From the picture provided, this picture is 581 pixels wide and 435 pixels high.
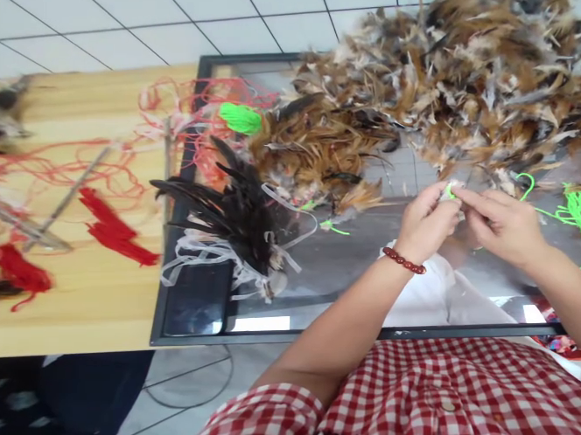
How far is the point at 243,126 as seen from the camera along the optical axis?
1.586ft

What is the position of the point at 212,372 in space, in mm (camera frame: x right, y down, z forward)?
(-315, 864, 1309)

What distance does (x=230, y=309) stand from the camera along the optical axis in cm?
42.1

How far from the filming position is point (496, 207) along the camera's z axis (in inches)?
8.97

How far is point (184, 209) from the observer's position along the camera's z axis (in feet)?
1.608

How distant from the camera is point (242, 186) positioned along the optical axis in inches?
16.81

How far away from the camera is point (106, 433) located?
30.79 inches

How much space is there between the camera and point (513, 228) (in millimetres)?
214

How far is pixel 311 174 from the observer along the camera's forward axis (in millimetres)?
380

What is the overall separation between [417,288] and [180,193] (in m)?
0.375

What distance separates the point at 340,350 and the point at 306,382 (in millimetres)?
53

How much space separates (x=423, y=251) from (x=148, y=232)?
416 millimetres

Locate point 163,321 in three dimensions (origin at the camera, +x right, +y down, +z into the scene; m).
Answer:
(-0.151, 0.179, 0.438)

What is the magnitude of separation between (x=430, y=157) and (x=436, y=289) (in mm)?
302

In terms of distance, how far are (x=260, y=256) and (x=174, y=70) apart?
1.469 ft

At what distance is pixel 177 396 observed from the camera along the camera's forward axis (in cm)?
137.8

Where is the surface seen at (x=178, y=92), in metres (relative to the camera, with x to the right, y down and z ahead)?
(-0.149, -0.254, 0.594)
